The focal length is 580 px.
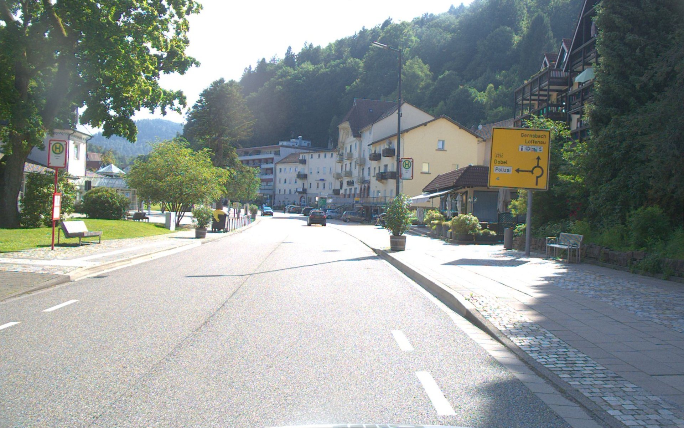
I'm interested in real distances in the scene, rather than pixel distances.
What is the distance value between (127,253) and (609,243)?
1431cm

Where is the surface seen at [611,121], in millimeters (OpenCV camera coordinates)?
(9123, -2940, 19847)

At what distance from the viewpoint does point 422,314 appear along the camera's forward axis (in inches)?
338

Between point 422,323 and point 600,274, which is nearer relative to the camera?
point 422,323

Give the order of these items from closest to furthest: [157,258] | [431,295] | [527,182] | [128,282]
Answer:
[431,295] < [128,282] < [157,258] < [527,182]

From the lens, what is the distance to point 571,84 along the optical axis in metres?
46.0

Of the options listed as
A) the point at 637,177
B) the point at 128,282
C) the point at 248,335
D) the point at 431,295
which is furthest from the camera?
the point at 637,177

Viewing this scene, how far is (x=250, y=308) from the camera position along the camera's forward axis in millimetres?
9113

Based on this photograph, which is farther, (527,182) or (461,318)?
(527,182)

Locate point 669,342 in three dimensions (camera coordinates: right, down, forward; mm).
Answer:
(3769, 1472, 6733)

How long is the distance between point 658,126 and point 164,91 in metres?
30.1

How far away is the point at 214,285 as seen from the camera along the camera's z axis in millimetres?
11757

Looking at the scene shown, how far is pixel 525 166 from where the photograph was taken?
1980 cm

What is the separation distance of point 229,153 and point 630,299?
2683 inches

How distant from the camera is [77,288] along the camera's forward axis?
11005 millimetres

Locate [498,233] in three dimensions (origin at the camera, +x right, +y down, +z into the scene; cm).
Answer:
(746, 107, 2831)

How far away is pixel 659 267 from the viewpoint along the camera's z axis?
1343cm

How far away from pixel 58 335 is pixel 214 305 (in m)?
2.83

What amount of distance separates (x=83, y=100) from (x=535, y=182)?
1016 inches

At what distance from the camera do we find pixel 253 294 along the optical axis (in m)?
10.8

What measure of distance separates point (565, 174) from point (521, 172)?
2.85m

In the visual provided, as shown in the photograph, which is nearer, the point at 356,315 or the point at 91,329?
the point at 91,329

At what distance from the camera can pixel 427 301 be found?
32.3ft
